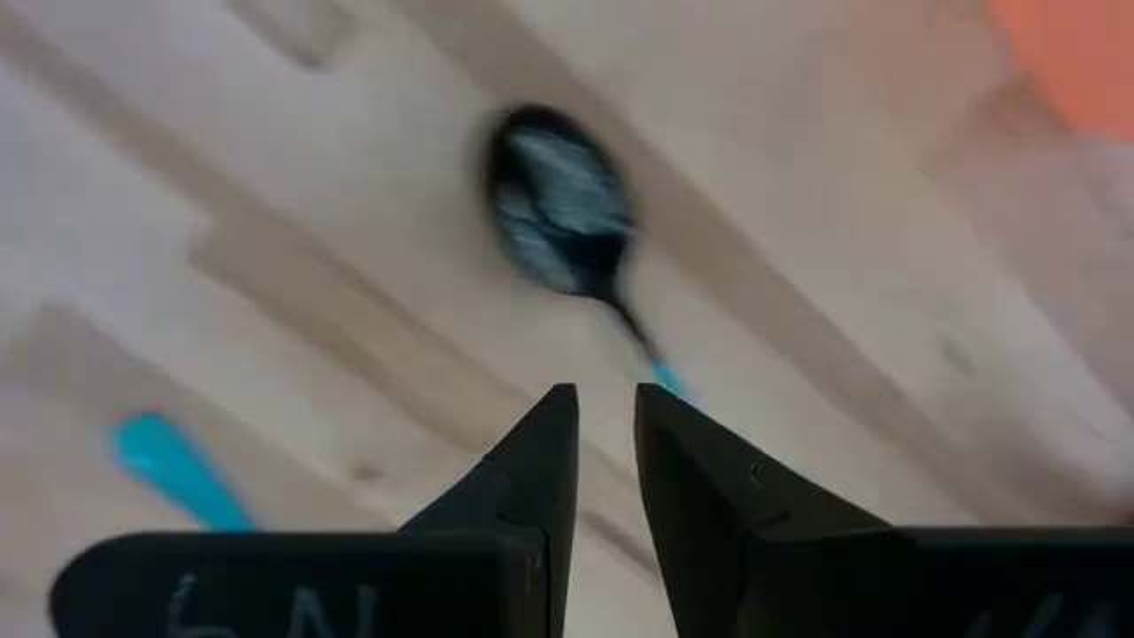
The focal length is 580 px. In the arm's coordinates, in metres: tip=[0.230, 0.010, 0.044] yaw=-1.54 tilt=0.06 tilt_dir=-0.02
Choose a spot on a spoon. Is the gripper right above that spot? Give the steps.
Spoon: pixel (560, 215)
Going straight down, the gripper lands at: (601, 324)
Offset right in the picture ~ -0.011 m
Offset up in the picture ~ 0.031 m
Picture right, in the arm's axes = (cos(yaw), sin(yaw)) = (cos(-1.54), sin(-1.54)) = (0.031, -1.000)
Picture up, in the arm's axes = (-sin(yaw), cos(yaw)) = (1.000, 0.031)
Move = offset right * picture right + offset up * picture up = -0.011 * (0.031, -1.000) + 0.031 * (1.000, 0.031) = (0.031, 0.012) m
Target = tip + move = (0.230, 0.010) + (0.031, 0.012) = (0.261, 0.022) m
Distance to move = sqrt(0.031**2 + 0.012**2) = 0.033 m
Lined up (within 0.02 m)? 0.033 >= 0.02, so no
